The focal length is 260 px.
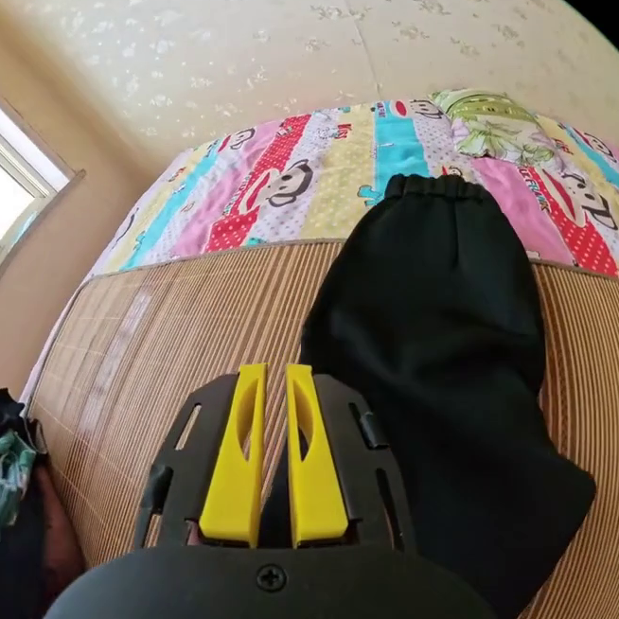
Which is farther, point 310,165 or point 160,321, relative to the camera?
point 310,165

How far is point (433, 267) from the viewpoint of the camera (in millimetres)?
318

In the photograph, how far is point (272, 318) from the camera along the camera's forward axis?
353 millimetres

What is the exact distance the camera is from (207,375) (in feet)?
1.072

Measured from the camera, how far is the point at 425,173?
499mm

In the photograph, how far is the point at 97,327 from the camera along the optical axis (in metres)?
0.513

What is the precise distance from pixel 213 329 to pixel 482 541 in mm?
410

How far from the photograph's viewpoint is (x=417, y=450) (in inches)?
8.17

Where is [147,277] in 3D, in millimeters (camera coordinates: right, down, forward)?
(-364, -89, 543)

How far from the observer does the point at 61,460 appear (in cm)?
31.5

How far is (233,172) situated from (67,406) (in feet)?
2.504

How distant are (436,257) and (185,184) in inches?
34.54

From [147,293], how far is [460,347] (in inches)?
22.07

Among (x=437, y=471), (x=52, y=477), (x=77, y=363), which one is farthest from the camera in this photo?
(x=77, y=363)

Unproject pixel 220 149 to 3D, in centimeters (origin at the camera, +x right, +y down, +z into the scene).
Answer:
(-33.0, -67.3, 97.5)

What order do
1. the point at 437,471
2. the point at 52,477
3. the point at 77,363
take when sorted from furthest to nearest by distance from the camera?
1. the point at 77,363
2. the point at 52,477
3. the point at 437,471

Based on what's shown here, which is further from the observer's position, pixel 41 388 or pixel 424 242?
pixel 41 388

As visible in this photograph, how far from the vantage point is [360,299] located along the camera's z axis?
31.7cm

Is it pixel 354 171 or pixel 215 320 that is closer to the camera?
pixel 215 320

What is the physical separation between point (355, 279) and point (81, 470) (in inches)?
21.37

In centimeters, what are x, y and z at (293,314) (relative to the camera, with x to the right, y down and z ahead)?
(-2.0, 0.6, 34.8)

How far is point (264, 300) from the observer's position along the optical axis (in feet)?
1.241

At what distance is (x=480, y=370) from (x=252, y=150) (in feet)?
3.000
